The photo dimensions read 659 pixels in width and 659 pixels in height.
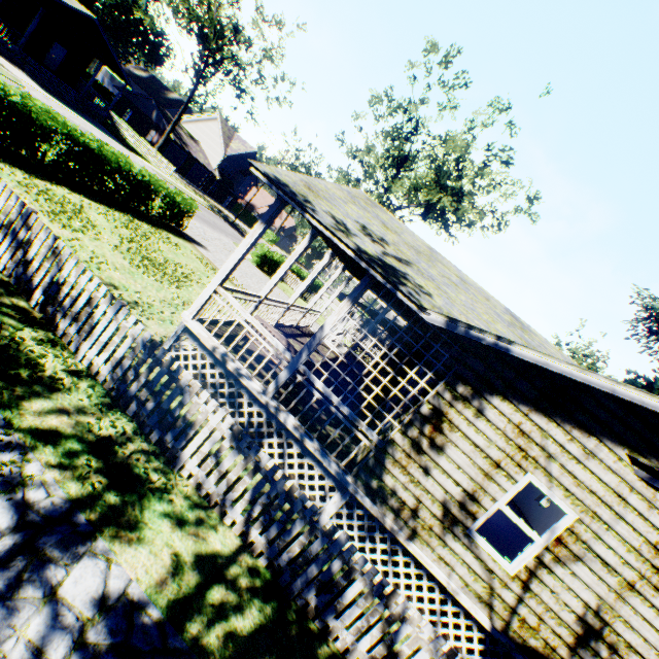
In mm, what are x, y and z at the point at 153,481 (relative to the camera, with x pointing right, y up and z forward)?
(-2485, -2150, 4664)

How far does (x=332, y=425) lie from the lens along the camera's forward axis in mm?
8445

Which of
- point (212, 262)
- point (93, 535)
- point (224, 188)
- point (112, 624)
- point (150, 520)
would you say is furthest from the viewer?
point (224, 188)

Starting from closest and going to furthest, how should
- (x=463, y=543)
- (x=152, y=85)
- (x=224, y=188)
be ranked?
(x=463, y=543), (x=224, y=188), (x=152, y=85)

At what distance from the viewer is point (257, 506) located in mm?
4852

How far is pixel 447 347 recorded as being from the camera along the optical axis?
916 centimetres

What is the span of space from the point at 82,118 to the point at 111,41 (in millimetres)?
61195

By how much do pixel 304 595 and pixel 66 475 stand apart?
355cm

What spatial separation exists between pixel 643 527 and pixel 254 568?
6.37m

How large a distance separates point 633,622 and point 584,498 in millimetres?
2121

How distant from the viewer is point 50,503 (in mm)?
3627

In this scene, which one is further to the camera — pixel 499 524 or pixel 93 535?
pixel 499 524

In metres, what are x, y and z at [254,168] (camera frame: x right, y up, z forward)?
(-1.45, 3.14, 6.42)

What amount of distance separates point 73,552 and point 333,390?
8123 millimetres

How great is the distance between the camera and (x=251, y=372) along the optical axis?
7.60 meters

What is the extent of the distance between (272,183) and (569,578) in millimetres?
8906

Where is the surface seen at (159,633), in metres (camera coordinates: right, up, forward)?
(-1.74, -3.11, 3.37)

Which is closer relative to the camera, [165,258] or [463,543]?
[463,543]

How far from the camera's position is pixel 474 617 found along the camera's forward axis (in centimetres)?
614

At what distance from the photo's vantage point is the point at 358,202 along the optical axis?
31.9 feet

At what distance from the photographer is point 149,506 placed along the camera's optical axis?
441cm

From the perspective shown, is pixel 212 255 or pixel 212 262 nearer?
pixel 212 262

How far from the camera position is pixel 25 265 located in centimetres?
579
